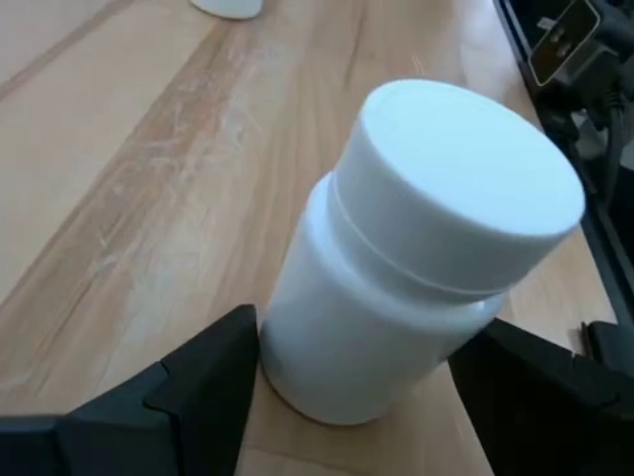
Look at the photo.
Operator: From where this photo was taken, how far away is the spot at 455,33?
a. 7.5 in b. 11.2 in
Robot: b
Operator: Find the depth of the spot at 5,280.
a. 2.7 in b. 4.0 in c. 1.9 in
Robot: b
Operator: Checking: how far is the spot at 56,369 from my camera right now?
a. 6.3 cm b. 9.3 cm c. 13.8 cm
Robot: b
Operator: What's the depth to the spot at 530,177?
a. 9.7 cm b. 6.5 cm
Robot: b
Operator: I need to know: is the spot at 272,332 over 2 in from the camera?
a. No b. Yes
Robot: b
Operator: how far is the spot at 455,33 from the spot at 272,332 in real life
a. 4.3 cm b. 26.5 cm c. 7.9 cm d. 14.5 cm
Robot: b
